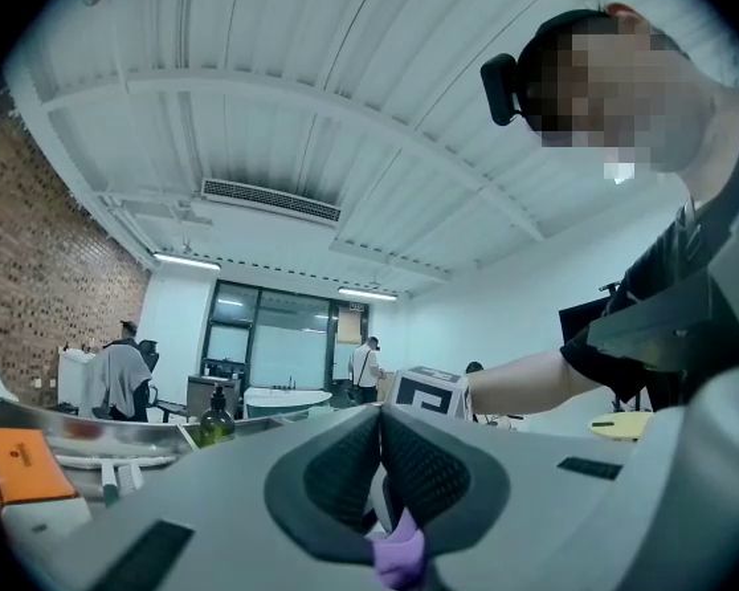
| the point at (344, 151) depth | 199.6cm |
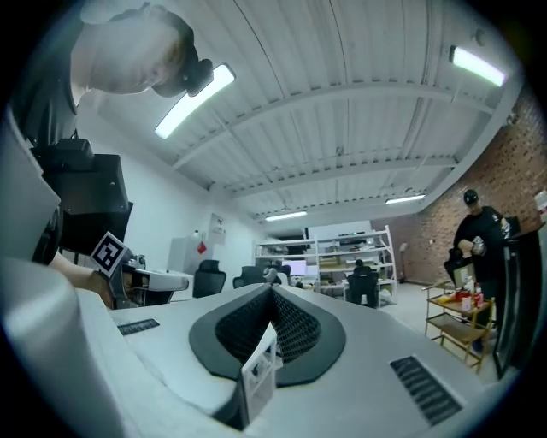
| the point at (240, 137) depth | 221.7cm |
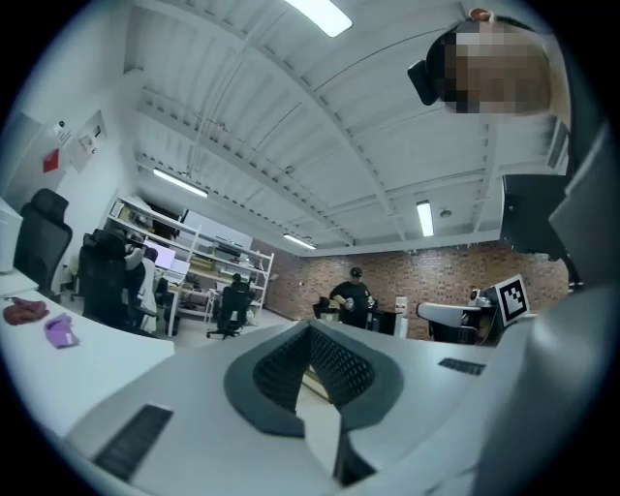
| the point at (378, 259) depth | 497.6cm |
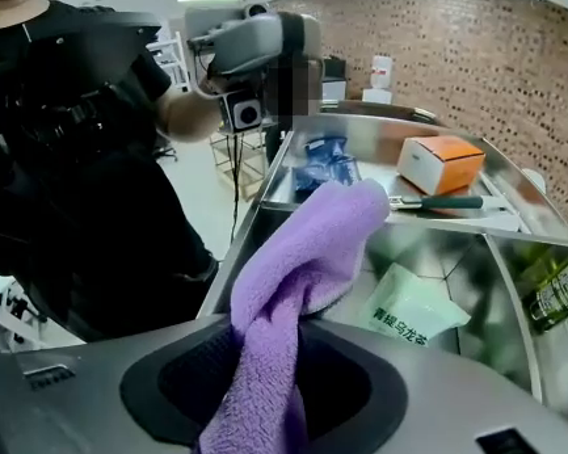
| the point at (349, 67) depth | 327.4cm |
